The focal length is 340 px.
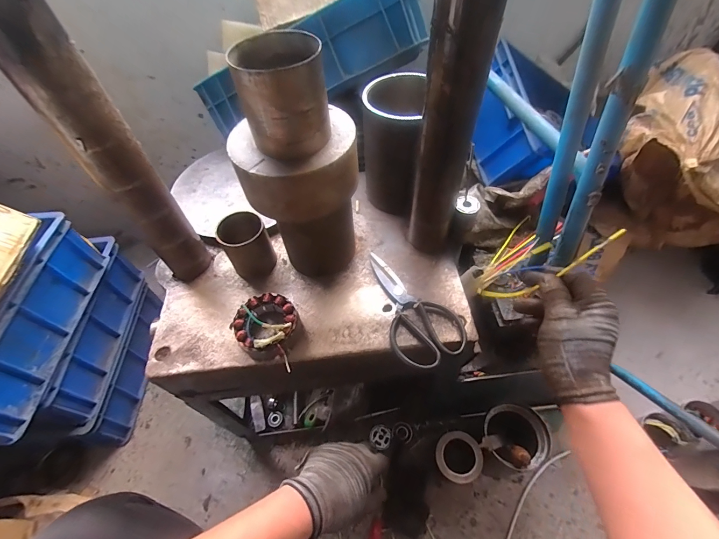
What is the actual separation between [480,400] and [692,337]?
0.665 metres

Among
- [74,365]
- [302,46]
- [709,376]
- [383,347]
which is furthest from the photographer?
[709,376]

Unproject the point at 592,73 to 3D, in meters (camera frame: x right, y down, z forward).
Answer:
(0.268, -0.225, 0.391)

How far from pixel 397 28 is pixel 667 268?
1.082m

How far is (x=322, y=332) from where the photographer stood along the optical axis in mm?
486

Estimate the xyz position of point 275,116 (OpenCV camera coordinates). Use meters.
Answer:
(-0.081, -0.148, 0.331)

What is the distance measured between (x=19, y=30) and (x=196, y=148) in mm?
839

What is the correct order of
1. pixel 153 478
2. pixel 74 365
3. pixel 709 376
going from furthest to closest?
pixel 709 376
pixel 153 478
pixel 74 365

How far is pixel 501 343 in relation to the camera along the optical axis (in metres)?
0.602

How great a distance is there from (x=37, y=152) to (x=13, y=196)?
0.643 feet

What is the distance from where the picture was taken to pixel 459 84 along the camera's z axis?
35.5 cm

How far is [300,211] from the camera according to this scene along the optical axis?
393mm

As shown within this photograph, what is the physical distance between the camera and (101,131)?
35.8cm

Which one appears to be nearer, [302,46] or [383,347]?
[302,46]

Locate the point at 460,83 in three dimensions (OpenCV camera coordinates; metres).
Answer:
(0.106, -0.193, 0.354)

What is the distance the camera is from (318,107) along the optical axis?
353mm

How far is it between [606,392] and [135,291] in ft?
3.367

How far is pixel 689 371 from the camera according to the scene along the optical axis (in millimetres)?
877

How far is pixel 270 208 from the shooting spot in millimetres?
404

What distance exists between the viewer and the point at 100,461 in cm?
80.0

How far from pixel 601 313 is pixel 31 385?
881 mm

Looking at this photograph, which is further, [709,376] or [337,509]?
[709,376]

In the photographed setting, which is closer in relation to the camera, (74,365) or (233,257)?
(233,257)
